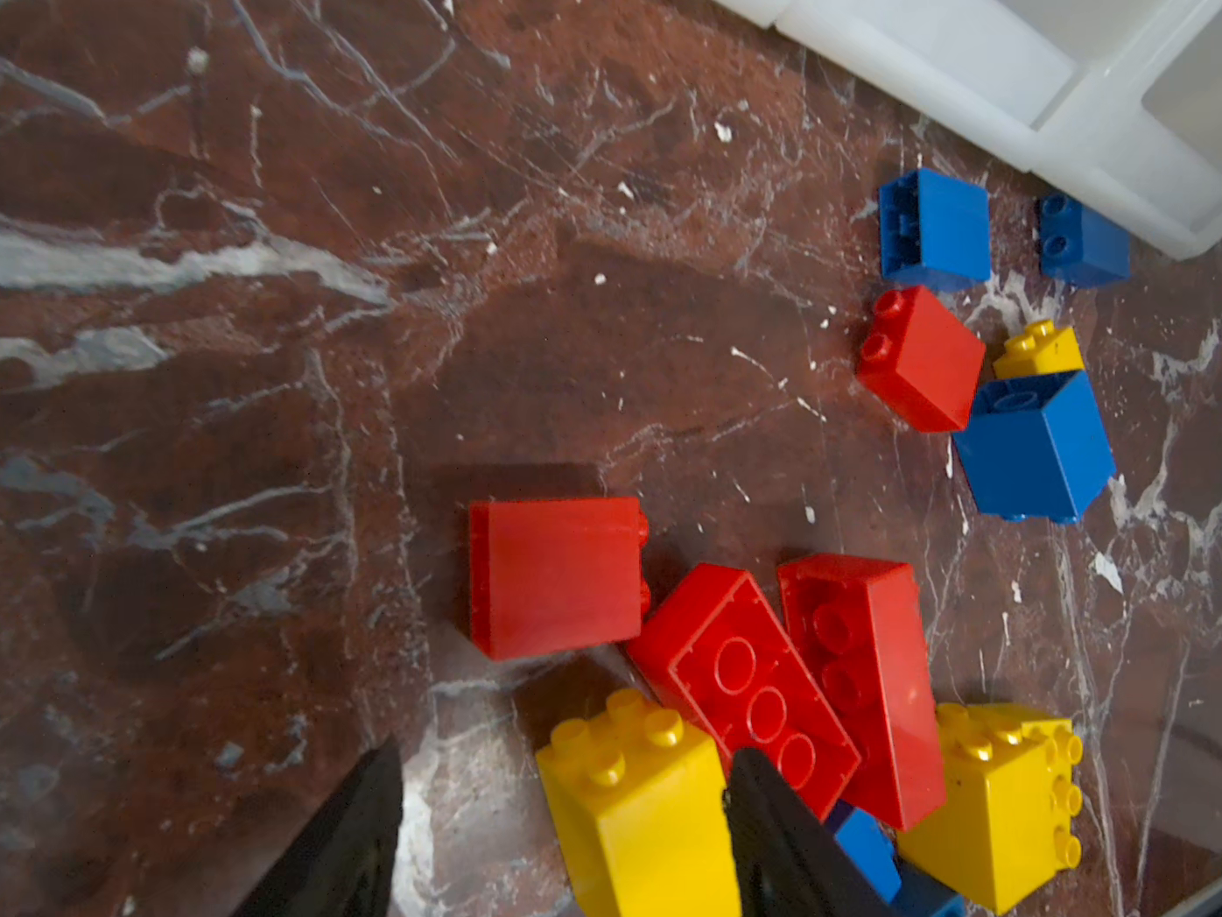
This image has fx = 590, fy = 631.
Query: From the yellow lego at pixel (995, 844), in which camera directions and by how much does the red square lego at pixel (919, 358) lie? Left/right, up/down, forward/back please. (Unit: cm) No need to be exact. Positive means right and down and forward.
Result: [-1, -14, +2]
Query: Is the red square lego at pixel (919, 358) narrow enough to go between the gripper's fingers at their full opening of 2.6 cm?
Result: No
